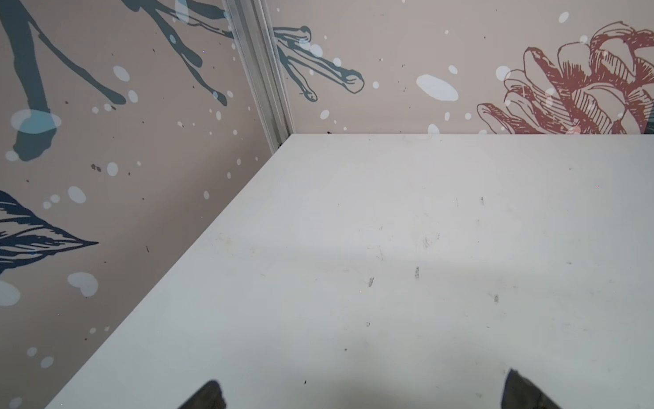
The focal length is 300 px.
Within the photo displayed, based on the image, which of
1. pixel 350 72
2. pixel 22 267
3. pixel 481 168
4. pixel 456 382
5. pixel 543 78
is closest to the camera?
pixel 456 382

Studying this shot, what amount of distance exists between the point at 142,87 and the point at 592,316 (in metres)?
0.45

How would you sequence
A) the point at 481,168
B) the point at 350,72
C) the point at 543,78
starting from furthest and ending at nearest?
the point at 350,72 → the point at 543,78 → the point at 481,168

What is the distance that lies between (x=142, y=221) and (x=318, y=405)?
26.5 centimetres

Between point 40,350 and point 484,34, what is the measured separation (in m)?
0.55

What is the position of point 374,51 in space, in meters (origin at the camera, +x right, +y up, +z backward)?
(0.073, 0.209, -0.444)

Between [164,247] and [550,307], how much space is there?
385 millimetres

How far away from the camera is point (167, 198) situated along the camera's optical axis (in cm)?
36.5

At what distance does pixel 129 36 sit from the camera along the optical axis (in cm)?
34.0

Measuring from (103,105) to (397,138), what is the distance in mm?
352

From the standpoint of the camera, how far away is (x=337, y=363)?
19.6 cm

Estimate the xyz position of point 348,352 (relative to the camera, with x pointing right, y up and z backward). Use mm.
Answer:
(16, -96, -200)

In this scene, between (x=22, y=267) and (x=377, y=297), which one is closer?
(x=377, y=297)

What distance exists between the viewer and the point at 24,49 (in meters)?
0.27

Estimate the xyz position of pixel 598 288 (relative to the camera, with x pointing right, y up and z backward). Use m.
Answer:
(0.201, -0.058, -0.193)

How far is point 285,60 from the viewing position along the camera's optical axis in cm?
49.8

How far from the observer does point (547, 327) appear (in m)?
0.18

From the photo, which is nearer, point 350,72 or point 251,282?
point 251,282

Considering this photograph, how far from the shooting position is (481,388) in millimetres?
163

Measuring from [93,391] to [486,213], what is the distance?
0.35 metres

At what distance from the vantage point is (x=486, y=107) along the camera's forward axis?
0.42 m

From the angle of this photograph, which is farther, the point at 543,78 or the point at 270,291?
the point at 543,78

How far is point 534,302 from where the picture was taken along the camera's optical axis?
0.20 m
